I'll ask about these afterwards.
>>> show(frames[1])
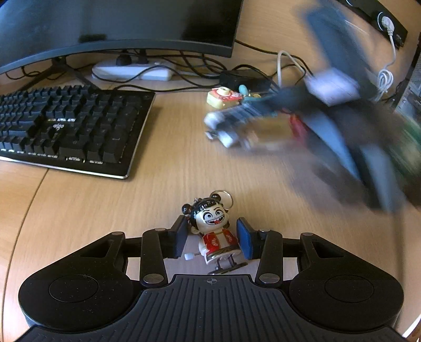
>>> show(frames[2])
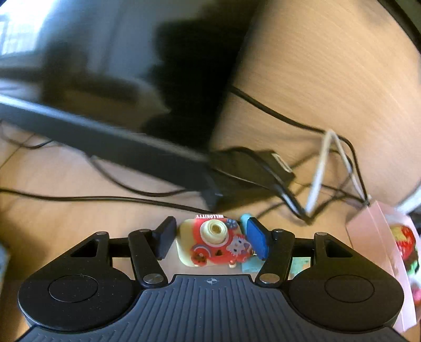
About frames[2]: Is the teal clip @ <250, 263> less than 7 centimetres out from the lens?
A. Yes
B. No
B. No
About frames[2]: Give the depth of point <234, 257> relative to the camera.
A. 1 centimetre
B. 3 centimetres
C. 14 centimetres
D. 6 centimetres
C. 14 centimetres
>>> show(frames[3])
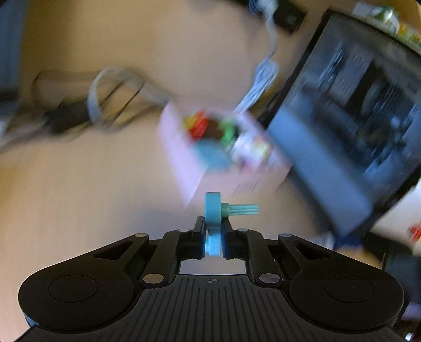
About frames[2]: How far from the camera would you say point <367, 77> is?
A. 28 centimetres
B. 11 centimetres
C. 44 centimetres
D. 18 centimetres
D. 18 centimetres
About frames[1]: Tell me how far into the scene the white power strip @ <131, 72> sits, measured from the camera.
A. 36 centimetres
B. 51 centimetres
A. 36 centimetres
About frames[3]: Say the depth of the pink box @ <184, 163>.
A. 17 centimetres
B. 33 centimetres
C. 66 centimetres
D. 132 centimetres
B. 33 centimetres
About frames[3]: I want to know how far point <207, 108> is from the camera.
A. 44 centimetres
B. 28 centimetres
A. 44 centimetres
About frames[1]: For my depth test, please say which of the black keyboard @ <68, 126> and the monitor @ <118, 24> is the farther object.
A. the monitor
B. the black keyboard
A. the monitor
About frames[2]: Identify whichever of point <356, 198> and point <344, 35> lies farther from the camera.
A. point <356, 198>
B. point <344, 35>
A. point <356, 198>
